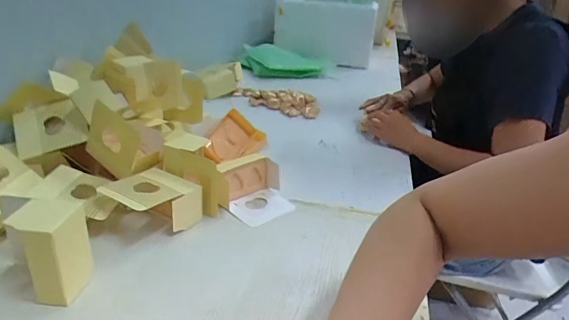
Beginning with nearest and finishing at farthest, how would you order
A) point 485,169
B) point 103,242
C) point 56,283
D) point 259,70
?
point 485,169 < point 56,283 < point 103,242 < point 259,70

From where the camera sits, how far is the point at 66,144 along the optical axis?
2.048 ft

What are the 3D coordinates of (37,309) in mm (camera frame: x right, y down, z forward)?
(-269, 163, 429)

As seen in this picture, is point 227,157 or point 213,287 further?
point 227,157

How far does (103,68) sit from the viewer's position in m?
0.716

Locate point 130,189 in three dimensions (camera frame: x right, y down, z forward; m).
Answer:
(-0.212, 0.040, 0.542)

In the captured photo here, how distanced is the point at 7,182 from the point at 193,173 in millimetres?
249

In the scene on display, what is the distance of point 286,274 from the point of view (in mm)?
494

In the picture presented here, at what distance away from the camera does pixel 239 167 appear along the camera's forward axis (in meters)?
0.643

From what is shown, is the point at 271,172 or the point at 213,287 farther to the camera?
the point at 271,172

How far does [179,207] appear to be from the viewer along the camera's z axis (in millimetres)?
539

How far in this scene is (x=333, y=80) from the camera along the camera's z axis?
5.476 ft

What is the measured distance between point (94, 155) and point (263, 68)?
1000 mm

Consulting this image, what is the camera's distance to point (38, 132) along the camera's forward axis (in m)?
0.626

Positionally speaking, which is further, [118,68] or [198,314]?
[118,68]

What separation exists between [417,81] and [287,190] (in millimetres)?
644

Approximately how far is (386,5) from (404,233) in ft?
6.129

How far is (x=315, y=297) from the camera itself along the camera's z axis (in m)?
0.459

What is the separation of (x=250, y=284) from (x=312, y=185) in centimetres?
30.1

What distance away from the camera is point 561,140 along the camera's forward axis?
286mm

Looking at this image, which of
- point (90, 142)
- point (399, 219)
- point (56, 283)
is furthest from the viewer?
point (90, 142)

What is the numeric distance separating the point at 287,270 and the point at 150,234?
0.676 feet

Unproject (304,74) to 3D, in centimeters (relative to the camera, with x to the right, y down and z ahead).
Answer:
(7.9, -33.8, 156.8)
